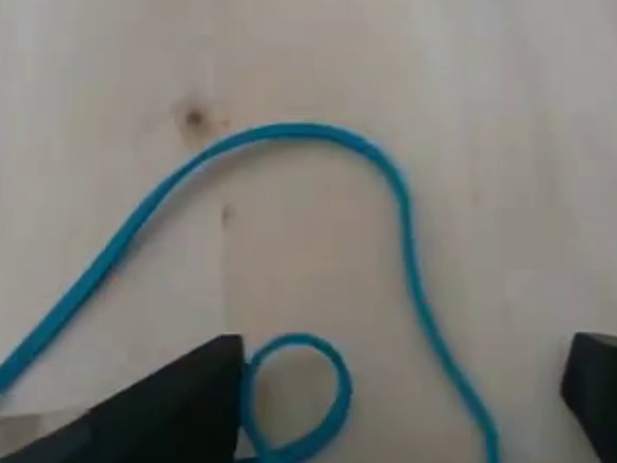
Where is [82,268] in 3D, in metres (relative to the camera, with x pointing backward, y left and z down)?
(-0.121, 0.042, 0.007)

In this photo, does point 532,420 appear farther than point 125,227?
No

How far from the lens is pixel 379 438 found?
0.103 m

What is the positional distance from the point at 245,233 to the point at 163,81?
0.133ft

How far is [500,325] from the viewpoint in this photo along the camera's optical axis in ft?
0.353

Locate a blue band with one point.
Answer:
[409, 243]

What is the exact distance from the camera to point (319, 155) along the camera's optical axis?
125 mm

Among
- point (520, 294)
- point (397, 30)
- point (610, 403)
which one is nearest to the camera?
point (610, 403)

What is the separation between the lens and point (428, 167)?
12.1 centimetres

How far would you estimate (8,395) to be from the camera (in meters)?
0.113

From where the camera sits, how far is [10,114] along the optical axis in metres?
0.138

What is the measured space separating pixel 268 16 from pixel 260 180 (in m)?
0.040

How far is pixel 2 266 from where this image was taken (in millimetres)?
124

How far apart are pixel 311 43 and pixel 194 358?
0.242 ft

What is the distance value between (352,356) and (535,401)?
0.032 metres

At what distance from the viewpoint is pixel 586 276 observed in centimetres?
10.9

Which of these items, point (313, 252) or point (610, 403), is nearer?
point (610, 403)

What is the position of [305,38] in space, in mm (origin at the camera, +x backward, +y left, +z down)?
(-137, 0, -41)
